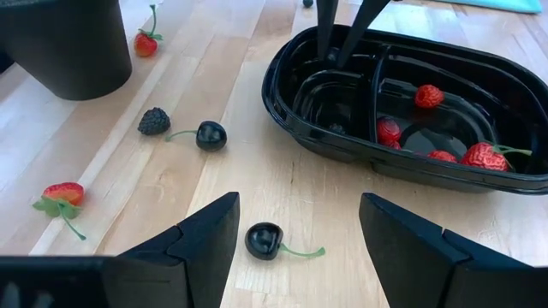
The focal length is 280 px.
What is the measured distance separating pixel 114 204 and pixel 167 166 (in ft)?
0.156

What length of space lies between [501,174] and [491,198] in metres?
0.060

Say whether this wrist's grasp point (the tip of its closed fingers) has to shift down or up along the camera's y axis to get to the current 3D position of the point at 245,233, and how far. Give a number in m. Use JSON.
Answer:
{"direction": "down", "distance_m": 0.037}

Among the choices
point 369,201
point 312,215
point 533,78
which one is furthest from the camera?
point 533,78

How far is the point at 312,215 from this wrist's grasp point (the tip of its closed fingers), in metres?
0.107

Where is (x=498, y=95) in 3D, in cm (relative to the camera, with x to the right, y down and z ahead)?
(21.3, -5.9, 26.2)

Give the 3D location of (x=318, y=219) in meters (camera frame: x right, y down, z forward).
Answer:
(0.032, 0.047, 0.210)

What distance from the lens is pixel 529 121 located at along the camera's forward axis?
23.4cm

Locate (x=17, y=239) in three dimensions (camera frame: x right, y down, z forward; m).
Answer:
(-0.178, 0.057, 0.189)

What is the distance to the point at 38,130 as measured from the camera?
0.245 m

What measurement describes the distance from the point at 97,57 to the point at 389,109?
278 millimetres

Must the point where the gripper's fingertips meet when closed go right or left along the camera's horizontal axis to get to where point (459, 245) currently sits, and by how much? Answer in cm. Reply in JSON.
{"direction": "right", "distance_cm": 3.3}

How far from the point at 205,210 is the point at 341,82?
24.8 centimetres

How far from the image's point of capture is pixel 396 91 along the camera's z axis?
0.293 meters

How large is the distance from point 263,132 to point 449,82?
0.196 m

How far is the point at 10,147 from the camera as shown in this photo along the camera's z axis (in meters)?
0.233

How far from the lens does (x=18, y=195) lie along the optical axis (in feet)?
0.682

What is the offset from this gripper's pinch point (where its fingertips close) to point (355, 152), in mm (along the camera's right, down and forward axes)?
(47, -22, 89)

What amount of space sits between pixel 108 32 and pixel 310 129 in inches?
7.67

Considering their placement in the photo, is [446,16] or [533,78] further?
[446,16]

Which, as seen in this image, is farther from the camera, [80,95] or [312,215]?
[80,95]

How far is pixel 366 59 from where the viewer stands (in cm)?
28.7

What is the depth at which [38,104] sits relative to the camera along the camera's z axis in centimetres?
26.3

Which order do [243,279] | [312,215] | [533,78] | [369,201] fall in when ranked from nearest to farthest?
[369,201]
[243,279]
[312,215]
[533,78]

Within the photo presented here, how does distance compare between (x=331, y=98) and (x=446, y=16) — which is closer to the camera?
(x=331, y=98)

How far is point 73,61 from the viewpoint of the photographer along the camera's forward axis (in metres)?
0.230

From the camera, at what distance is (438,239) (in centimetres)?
6.7
